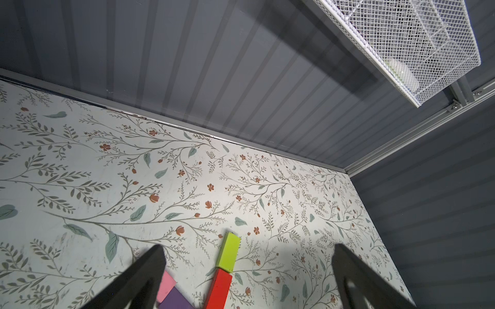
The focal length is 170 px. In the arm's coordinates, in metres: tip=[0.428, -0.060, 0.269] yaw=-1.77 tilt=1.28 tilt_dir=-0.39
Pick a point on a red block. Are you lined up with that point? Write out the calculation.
Red block: pixel (222, 278)
Spot straight below the gripper: (157, 299)
Error right in the image ≈ 0.094 m
Error up in the image ≈ 0.030 m
Image right, in the arm's axes = (cos(yaw), sin(yaw)) = (cos(-1.77), sin(-1.77)) = (-0.198, -0.980)
Image up, in the arm's axes = (-sin(yaw), cos(yaw)) = (0.980, -0.198)
Move = error right × image right + error up × image up = 0.094 × (-0.198, -0.980) + 0.030 × (0.980, -0.198) = (0.011, -0.098) m
Goal = tip + move = (0.428, -0.060) + (0.011, -0.098) = (0.439, -0.158) m
Length of the move = √(0.011² + (-0.098)²) = 0.099 m
Lined up (within 0.02 m)? 0.099 ≥ 0.02, so no
